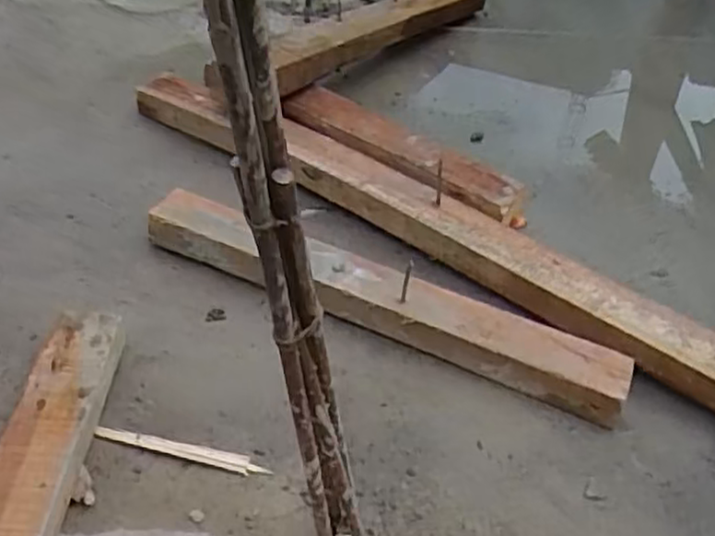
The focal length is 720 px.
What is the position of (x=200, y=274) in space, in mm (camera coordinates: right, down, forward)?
(-164, 7, 749)

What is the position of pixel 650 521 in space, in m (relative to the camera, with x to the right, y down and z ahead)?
(0.233, 0.201, 0.568)

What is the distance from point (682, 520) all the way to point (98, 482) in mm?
465

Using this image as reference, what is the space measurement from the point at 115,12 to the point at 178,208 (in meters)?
0.68

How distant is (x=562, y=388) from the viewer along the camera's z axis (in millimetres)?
627

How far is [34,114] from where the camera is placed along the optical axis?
1.03 metres

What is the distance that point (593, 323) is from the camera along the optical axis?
0.67 metres

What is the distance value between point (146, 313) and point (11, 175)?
13.30 inches

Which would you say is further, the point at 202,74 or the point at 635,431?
the point at 202,74

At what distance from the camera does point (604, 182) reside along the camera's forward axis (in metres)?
0.88

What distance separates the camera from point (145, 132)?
977mm

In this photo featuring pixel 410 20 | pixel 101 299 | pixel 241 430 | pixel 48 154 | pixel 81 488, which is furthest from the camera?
pixel 410 20

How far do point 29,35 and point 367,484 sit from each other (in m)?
1.04

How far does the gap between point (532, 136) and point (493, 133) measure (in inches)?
1.99

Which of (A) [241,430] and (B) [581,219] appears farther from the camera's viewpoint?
(B) [581,219]

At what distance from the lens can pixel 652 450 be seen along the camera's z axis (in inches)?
24.07

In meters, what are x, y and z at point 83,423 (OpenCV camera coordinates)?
(-0.217, 0.123, 0.567)

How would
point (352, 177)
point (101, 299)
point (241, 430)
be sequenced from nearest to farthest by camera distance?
point (241, 430) → point (101, 299) → point (352, 177)

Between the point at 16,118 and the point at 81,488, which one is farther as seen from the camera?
the point at 16,118

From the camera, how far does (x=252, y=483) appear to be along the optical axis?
1.869ft

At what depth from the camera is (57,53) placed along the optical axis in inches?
46.73

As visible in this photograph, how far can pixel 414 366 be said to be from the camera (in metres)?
0.68

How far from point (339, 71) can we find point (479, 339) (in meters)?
0.53
